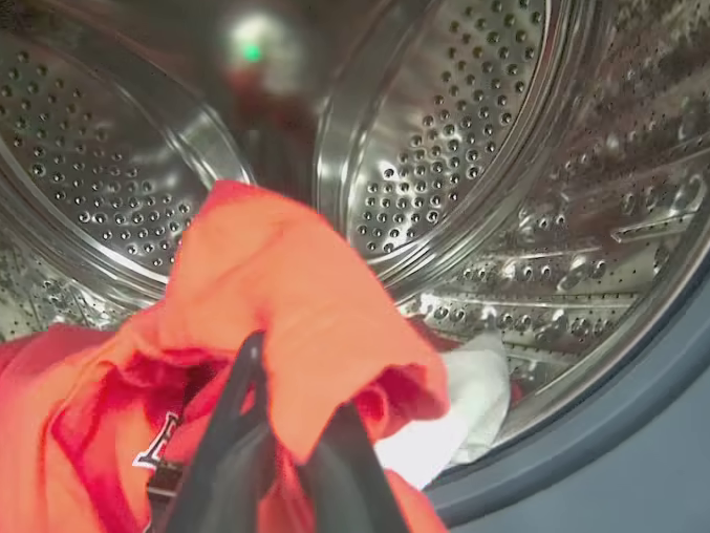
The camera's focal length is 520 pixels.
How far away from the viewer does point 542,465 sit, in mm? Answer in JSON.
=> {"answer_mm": 232}
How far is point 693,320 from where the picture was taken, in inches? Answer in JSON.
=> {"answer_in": 7}
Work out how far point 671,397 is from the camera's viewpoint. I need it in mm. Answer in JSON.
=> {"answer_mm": 191}
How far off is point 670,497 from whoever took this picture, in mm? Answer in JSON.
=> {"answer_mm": 182}
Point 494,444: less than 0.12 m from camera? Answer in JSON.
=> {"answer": false}
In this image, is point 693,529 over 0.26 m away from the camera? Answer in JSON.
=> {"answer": false}
